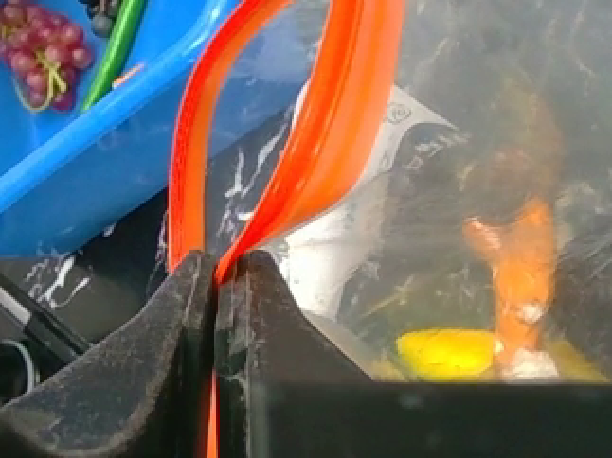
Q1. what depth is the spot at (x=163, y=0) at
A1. about 58.7 cm

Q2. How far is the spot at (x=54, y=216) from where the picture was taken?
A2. about 50.3 cm

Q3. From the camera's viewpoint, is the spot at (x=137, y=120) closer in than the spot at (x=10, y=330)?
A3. yes

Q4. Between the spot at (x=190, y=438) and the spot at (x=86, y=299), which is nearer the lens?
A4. the spot at (x=190, y=438)

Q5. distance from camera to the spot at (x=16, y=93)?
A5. about 64.6 cm

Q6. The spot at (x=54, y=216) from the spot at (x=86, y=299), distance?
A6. about 9.2 cm

